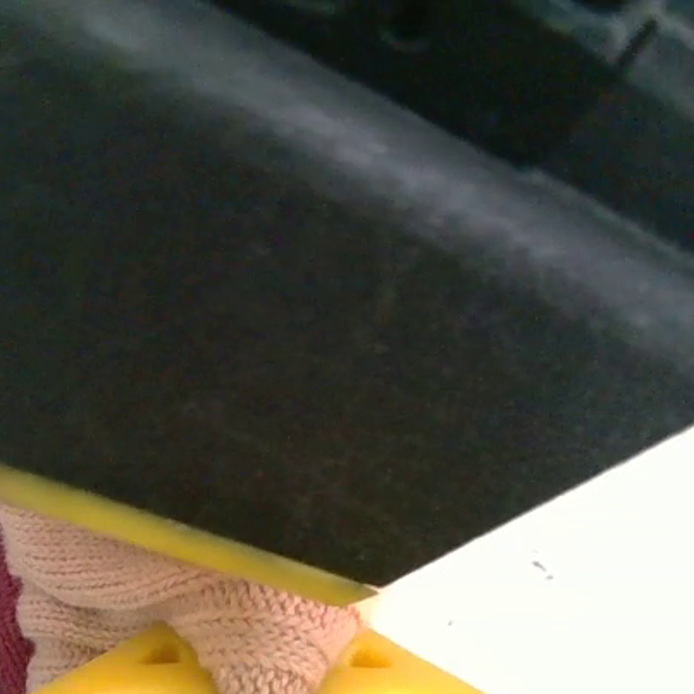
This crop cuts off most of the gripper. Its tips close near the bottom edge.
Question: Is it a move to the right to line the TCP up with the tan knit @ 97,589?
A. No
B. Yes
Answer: A

